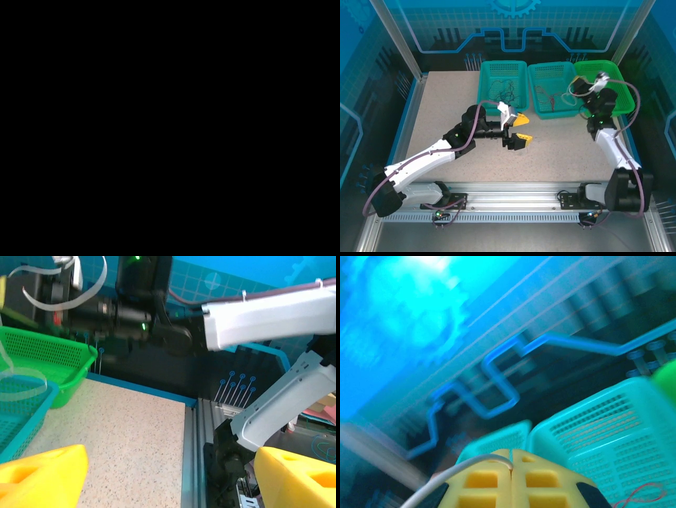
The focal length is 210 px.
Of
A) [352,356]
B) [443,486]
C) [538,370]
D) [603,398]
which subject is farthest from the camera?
[352,356]

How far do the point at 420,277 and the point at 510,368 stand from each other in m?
0.270

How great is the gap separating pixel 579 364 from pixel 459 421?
0.396 metres

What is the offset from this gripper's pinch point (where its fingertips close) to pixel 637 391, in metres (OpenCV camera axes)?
(0.233, -0.021, 0.278)

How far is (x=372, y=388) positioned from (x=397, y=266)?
40.1 cm

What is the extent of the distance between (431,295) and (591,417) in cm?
42.4

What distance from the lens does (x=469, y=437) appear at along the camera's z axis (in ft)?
2.194

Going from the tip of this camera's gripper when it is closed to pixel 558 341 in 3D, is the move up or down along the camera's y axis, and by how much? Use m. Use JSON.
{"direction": "up", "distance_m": 0.124}

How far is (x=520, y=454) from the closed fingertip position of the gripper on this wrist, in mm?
11

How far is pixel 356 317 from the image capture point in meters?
0.506

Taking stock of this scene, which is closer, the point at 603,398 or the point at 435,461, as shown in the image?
the point at 603,398

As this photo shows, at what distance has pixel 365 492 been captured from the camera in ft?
2.500

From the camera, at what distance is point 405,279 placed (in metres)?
0.425

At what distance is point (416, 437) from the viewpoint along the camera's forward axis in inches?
29.25

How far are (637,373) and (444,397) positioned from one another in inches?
19.25

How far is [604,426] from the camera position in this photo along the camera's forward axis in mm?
428

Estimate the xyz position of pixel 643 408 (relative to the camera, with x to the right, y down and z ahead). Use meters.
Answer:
(0.253, 0.046, 0.381)

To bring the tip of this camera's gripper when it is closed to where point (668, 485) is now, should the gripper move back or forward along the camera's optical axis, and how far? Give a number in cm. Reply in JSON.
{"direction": "forward", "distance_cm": 22.1}

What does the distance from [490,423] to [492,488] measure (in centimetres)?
56.0

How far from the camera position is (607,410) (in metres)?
0.413

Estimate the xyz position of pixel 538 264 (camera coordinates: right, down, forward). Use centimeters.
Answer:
(5.2, -20.9, 35.7)

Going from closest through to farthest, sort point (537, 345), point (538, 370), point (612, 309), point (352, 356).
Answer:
point (612, 309), point (537, 345), point (538, 370), point (352, 356)

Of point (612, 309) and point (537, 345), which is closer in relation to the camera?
point (612, 309)

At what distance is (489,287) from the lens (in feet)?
1.305

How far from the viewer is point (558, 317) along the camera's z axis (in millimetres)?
400

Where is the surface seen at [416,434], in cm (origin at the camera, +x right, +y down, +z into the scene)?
(-33.1, 18.2, 73.3)

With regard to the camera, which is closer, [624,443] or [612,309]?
[612,309]
